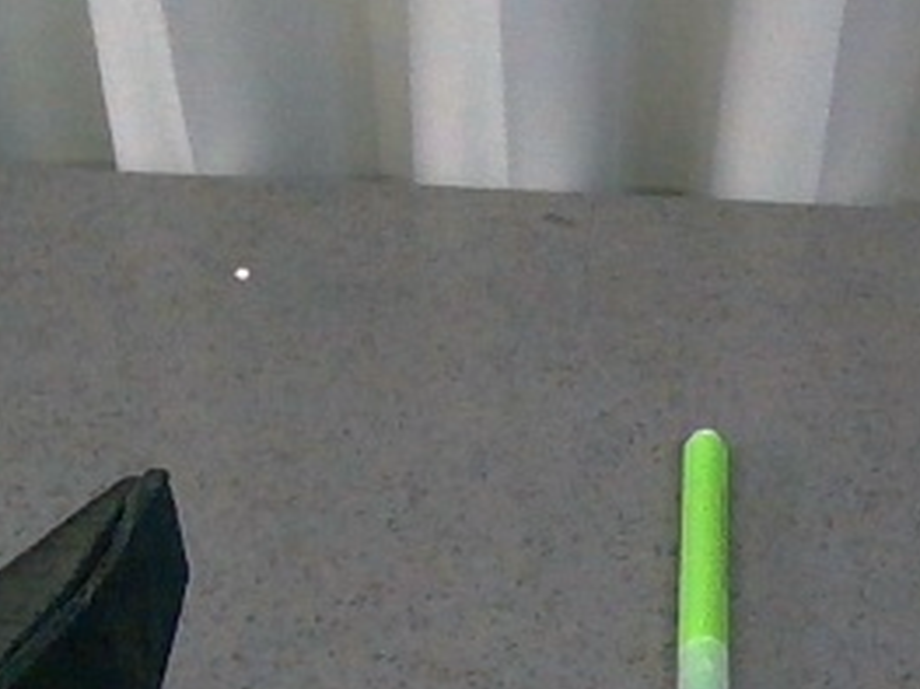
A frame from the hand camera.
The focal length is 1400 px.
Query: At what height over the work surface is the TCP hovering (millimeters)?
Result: 263 millimetres
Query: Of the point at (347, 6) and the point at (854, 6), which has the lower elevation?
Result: The point at (347, 6)
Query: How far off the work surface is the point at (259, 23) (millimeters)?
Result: 71 millimetres
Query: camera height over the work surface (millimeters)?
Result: 334 millimetres
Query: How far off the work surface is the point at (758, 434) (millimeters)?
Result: 0 millimetres
